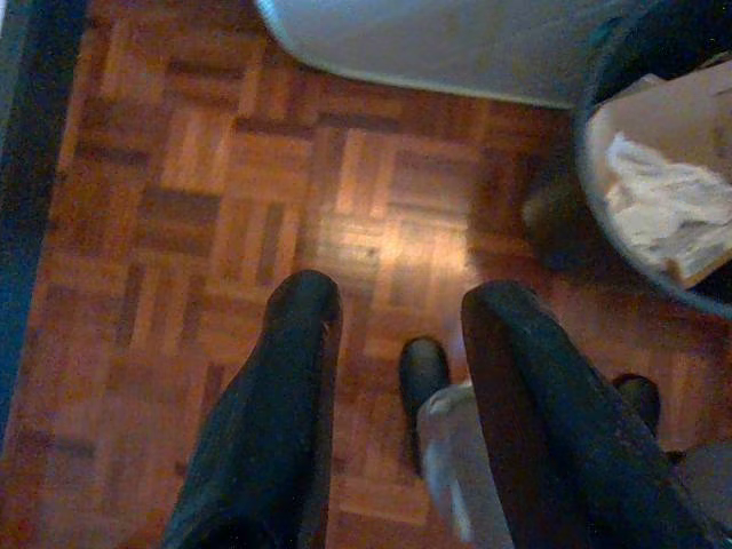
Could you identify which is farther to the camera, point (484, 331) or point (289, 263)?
point (289, 263)

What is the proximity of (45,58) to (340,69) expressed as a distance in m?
0.42

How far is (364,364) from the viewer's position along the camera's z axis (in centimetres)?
65.4

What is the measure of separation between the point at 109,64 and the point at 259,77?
24.0cm

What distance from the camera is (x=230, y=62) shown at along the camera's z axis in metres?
0.69

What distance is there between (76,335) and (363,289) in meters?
0.44

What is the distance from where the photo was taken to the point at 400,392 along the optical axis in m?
0.65

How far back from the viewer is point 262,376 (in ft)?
0.21

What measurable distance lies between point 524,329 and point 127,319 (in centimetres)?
71.8

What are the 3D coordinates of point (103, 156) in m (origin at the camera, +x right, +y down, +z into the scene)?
(-0.406, -0.179, 0.699)

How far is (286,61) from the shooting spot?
0.69 metres

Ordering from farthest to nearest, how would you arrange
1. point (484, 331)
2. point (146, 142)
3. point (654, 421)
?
point (146, 142)
point (654, 421)
point (484, 331)

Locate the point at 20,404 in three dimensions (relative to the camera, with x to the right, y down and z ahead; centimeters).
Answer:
(-51.9, 19.6, 67.9)

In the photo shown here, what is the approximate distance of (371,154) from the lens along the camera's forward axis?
672 millimetres

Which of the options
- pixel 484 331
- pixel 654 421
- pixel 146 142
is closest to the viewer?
pixel 484 331

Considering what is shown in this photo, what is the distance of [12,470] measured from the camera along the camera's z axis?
2.212ft

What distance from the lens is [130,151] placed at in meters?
0.70

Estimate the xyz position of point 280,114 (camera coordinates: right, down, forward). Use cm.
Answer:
(-13.0, -23.6, 68.4)

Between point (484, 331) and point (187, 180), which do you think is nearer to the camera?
point (484, 331)

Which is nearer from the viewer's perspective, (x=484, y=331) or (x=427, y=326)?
(x=484, y=331)

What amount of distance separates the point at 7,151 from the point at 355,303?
0.52 metres

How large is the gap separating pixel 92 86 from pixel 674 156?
80.3 cm

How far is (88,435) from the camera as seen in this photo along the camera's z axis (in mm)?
670
